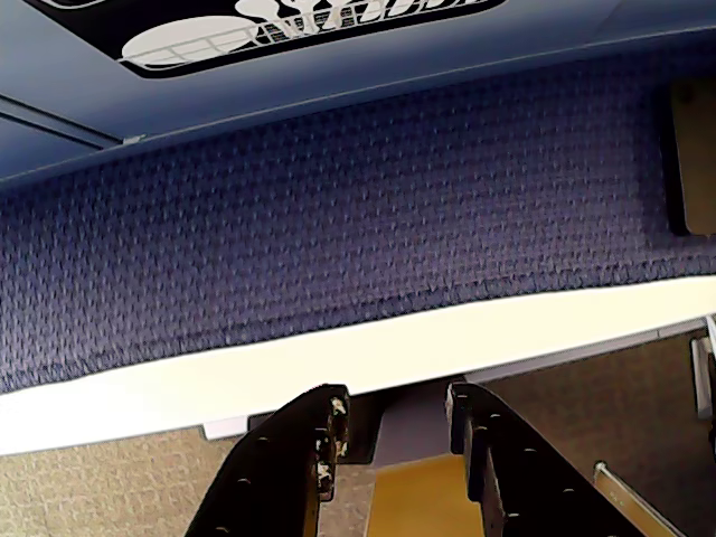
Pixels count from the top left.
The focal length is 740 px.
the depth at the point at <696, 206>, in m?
0.404

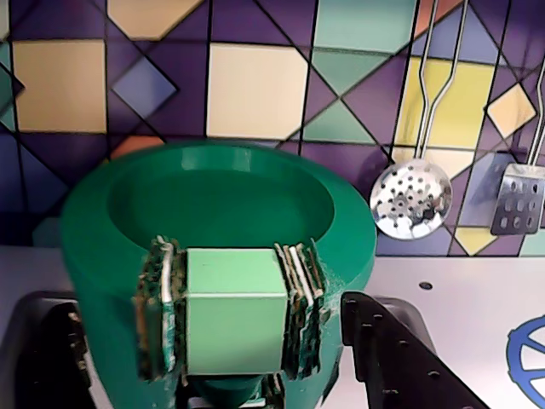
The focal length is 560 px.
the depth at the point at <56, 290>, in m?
0.312

